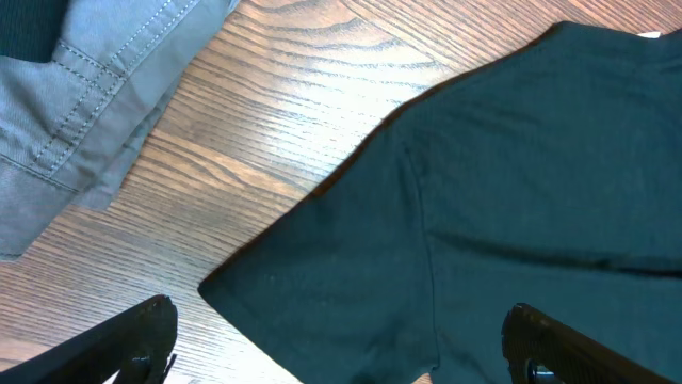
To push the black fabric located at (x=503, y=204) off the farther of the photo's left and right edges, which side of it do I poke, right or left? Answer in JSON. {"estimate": "right"}
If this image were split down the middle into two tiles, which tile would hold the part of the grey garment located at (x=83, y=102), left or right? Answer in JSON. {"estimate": "left"}
